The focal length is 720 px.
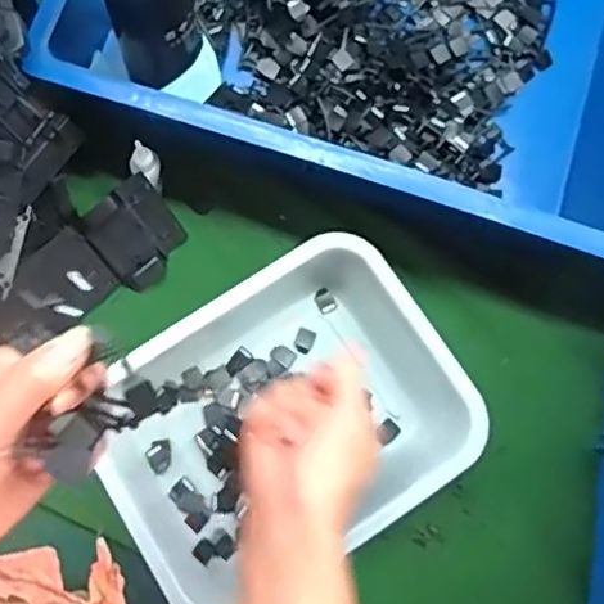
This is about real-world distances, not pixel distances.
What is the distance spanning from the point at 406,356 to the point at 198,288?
0.170 metres

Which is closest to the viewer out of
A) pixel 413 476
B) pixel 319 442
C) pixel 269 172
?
pixel 319 442

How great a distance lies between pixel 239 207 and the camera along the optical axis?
0.590 metres

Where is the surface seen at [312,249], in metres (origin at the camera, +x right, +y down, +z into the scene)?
(0.007, -0.039, 0.533)

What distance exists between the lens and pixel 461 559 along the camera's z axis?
0.613 m

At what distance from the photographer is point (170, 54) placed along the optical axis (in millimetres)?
541

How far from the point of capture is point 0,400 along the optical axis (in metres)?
0.295

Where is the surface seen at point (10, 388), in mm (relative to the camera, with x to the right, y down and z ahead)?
(-122, 36, 296)

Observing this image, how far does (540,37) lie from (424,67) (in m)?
0.108

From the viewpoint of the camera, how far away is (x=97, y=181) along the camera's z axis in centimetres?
54.9

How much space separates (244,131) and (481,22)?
261 mm

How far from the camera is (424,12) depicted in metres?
0.616

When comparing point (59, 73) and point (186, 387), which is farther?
point (186, 387)

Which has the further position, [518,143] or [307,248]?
[518,143]

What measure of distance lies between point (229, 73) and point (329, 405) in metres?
0.310

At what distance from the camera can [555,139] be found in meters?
0.625

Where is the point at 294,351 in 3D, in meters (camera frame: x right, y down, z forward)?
(-0.007, 0.037, 0.581)

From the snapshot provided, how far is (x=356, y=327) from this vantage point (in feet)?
1.930

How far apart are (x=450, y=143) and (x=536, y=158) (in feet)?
0.264

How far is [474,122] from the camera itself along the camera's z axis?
0.603 m

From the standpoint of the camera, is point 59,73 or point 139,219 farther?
point 139,219

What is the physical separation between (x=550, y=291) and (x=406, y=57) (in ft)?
0.733

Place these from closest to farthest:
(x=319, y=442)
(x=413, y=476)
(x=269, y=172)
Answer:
(x=319, y=442), (x=413, y=476), (x=269, y=172)
